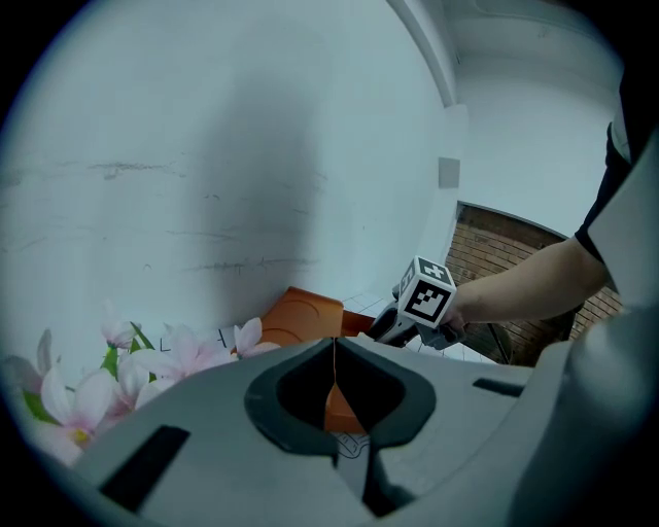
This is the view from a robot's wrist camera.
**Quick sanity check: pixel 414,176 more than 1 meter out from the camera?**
no

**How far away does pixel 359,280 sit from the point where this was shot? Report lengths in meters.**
The camera is 0.587 meters from pixel 359,280.

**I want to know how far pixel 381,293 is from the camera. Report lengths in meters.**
I'd estimate 0.797 meters.

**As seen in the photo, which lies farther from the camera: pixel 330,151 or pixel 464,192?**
Pixel 464,192 is deeper.

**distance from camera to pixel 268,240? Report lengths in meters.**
Around 0.295 meters.

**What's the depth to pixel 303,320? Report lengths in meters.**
The depth is 0.277 meters.

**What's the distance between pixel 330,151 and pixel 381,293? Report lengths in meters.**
They're about 0.698 meters apart.

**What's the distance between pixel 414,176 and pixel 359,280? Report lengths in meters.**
Just about 0.569 meters.

